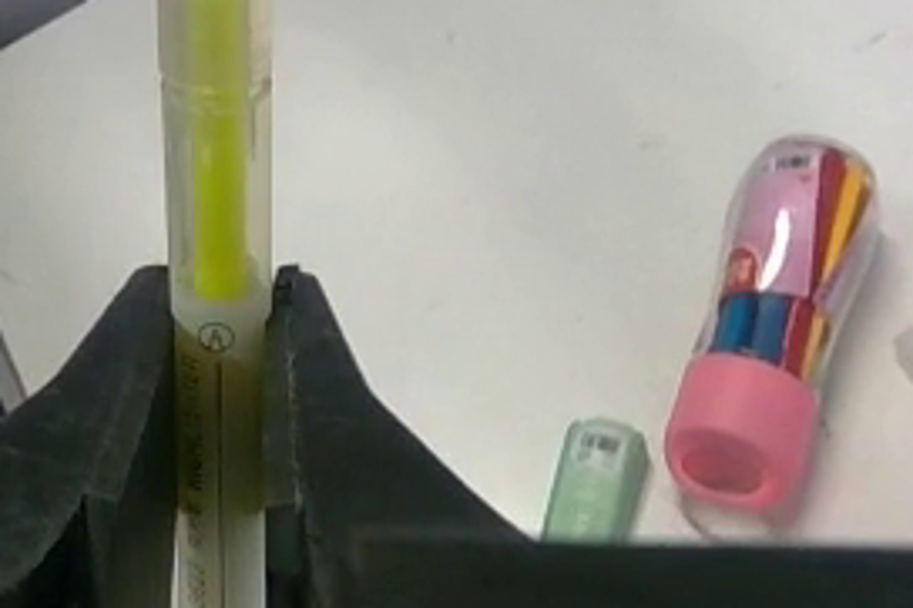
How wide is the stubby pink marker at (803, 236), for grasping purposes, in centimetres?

3.7cm

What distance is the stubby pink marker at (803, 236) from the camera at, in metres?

0.437m

